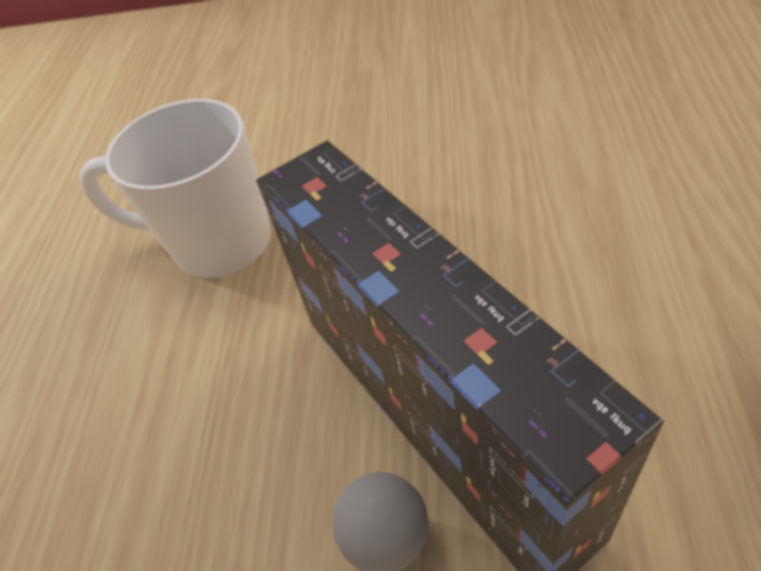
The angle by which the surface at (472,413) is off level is 89°.
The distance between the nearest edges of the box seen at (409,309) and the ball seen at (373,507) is 1.5 cm.
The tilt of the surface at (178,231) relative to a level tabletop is 85°.
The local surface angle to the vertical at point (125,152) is 2°.
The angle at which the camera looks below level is 50°.
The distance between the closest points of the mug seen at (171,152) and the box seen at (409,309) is 6.2 cm.
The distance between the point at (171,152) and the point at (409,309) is 24.4 cm.
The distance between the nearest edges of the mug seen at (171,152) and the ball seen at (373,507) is 16.6 cm.
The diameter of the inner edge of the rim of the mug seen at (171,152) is 7.4 cm.
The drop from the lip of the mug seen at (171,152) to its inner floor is 7.6 cm.
